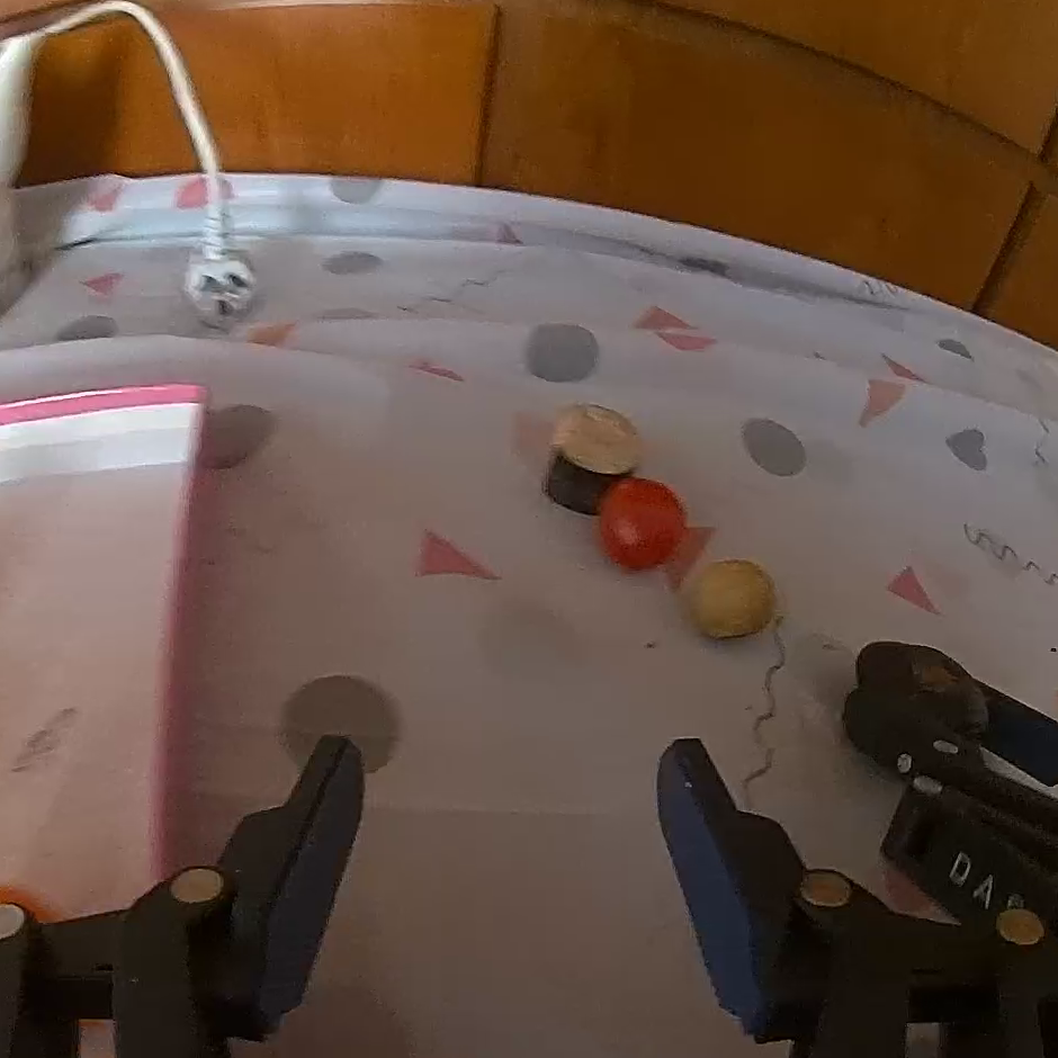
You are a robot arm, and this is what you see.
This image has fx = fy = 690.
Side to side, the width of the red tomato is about 2.8 centimeters.
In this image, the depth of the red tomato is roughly 21.5 centimeters.
